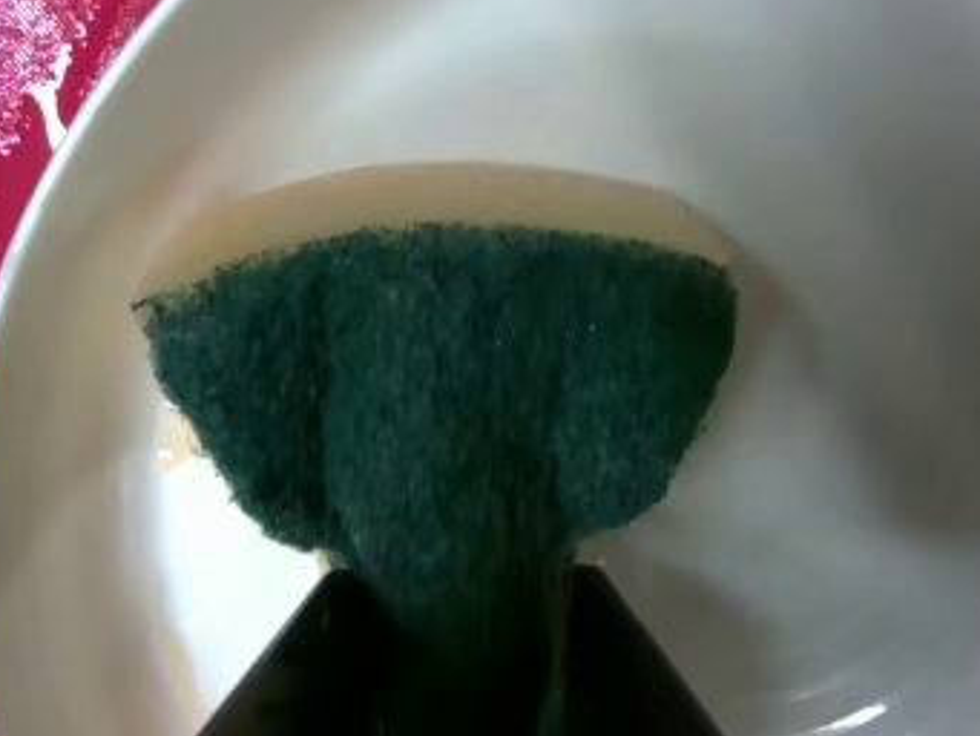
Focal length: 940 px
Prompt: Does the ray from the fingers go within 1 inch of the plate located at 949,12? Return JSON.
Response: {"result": false}

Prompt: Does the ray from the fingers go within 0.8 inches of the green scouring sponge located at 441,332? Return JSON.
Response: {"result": false}

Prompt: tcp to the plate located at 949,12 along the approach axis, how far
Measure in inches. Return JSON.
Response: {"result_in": 1.4}

